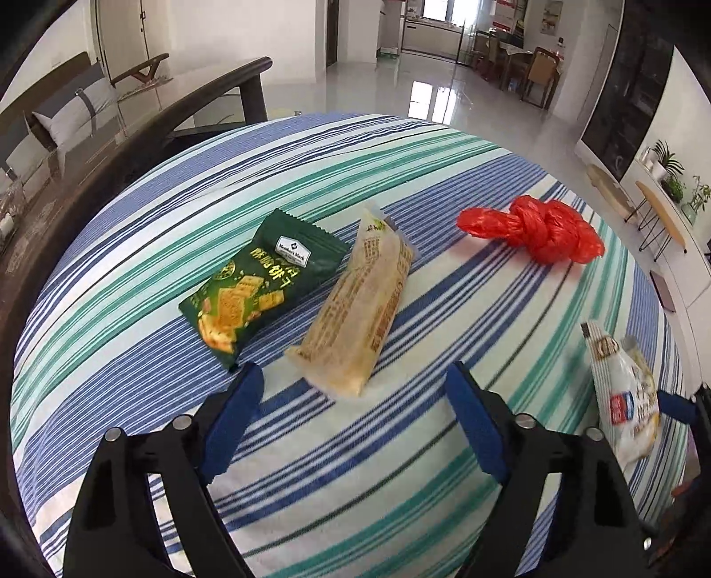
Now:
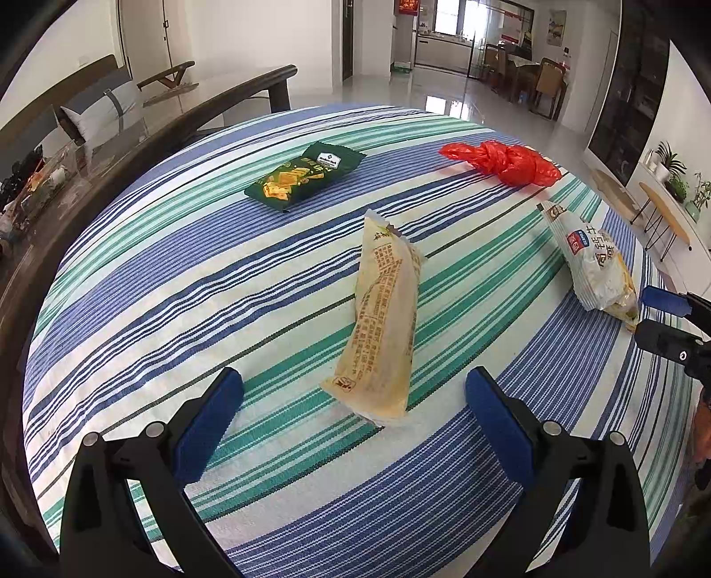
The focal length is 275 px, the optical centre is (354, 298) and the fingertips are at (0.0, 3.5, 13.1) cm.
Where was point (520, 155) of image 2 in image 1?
[561, 225]
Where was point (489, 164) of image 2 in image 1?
[523, 241]
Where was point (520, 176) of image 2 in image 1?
[556, 255]
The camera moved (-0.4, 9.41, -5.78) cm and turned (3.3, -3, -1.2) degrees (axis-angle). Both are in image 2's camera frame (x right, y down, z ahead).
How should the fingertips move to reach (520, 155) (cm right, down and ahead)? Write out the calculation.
Match in image 1: (561, 225)
Lens distortion: too large to triangulate
Depth by eye ≈ 19.3 cm
Right of the camera ≈ 15.2 cm
Down from the camera ≈ -13.1 cm
Offset = (right, down, depth) − fingertips = (15.2, -13.1, 19.3) − (0.0, 3.5, 13.1) = (15.2, -16.6, 6.2) cm
If I closed now, would that point be between the fingertips? no
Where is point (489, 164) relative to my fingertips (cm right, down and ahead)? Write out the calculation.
Match in image 1: (523, 241)
Lens distortion: too large to triangulate
Depth by eye ≈ 20.7 cm
Right of the camera ≈ 12.3 cm
Down from the camera ≈ -12.3 cm
Offset = (right, down, depth) − fingertips = (12.3, -12.3, 20.7) − (0.0, 3.5, 13.1) = (12.3, -15.8, 7.6) cm
If I closed now, would that point be between the fingertips? no
